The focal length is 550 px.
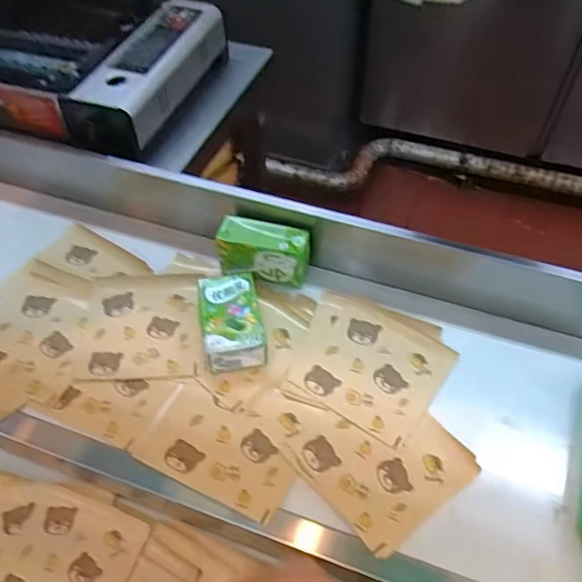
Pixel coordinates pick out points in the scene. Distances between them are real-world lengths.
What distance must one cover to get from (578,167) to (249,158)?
117.3 cm

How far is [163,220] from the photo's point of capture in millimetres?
1225

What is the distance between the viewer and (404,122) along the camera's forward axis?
1.979 meters

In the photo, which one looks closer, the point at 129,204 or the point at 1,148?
the point at 1,148

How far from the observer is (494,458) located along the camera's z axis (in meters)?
0.550

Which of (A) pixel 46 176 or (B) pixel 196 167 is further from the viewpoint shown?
(A) pixel 46 176

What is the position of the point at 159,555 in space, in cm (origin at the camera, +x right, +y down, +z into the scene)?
(-14.6, 29.2, 60.2)

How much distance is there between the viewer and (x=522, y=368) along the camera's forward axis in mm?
608

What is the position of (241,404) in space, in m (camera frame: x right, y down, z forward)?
(-0.053, 0.122, 0.592)

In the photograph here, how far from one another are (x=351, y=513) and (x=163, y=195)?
0.859 meters

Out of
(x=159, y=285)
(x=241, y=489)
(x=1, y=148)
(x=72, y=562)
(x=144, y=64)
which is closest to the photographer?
(x=241, y=489)

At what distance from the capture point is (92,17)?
4.135 ft

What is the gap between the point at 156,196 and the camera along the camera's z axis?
118.1cm

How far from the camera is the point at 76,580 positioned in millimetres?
589

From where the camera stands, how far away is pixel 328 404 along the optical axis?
589 millimetres

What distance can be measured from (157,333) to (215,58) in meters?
0.510

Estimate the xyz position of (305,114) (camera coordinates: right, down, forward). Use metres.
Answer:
(0.049, -0.605, 1.920)

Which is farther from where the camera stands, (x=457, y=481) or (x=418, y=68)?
(x=418, y=68)

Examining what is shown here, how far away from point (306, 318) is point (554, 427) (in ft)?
0.966

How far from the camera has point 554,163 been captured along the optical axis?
1773 millimetres

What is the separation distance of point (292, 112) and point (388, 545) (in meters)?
1.629

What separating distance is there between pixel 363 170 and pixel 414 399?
56.50 inches

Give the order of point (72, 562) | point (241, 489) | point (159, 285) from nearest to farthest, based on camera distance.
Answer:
1. point (241, 489)
2. point (72, 562)
3. point (159, 285)
